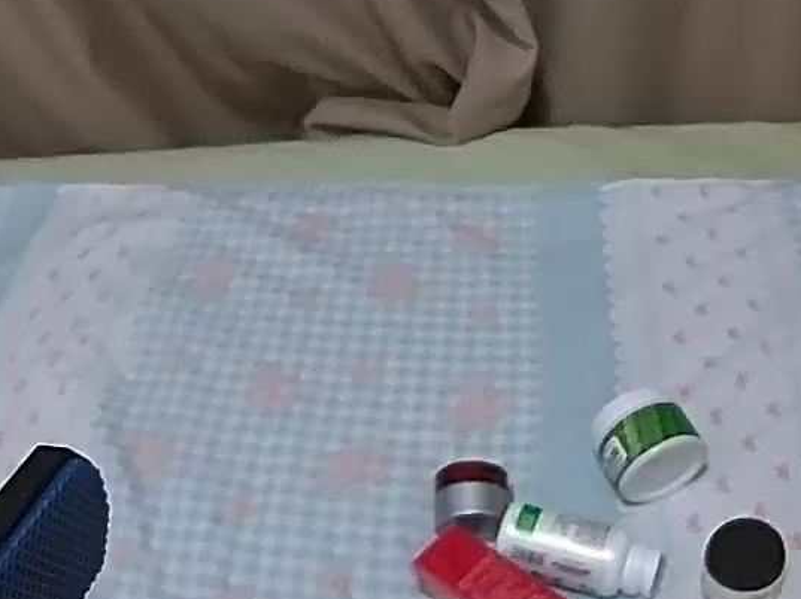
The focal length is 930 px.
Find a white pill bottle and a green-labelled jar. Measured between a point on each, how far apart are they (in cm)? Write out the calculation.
White pill bottle: at (580, 549), depth ~ 60.2 cm
Green-labelled jar: at (649, 446), depth ~ 64.7 cm
Gap in the image plane ~ 8.1 cm
Depth gap = 64.7 - 60.2 = 4.5 cm
Distance = sqrt(gap in the image plane**2 + depth gap**2) = sqrt(8.1**2 + 4.5**2) = 9.3 cm
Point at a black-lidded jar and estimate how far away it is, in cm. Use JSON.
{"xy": [745, 565], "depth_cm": 58.3}
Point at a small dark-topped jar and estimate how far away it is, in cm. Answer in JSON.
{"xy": [472, 490], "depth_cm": 64.5}
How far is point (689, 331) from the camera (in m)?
0.826
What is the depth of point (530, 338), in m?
0.832
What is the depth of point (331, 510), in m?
0.704
